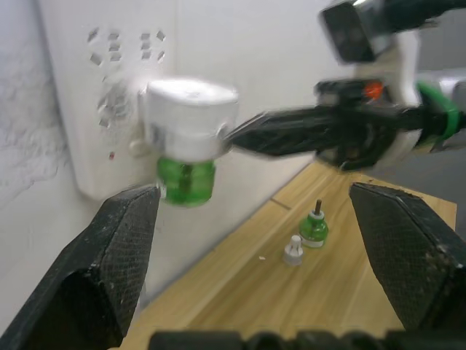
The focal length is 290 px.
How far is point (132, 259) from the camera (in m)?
0.075
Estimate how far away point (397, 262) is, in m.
0.075
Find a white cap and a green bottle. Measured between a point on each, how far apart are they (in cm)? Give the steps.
White cap: at (293, 251), depth ≈ 38.5 cm
Green bottle: at (313, 226), depth ≈ 41.0 cm
Gap in the image plane ≈ 4.4 cm
Depth gap = 41.0 − 38.5 = 2.5 cm
Distance = √(gap in the image plane² + depth gap²) = √(4.4² + 2.5²) = 5.1 cm
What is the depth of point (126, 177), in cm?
20.7
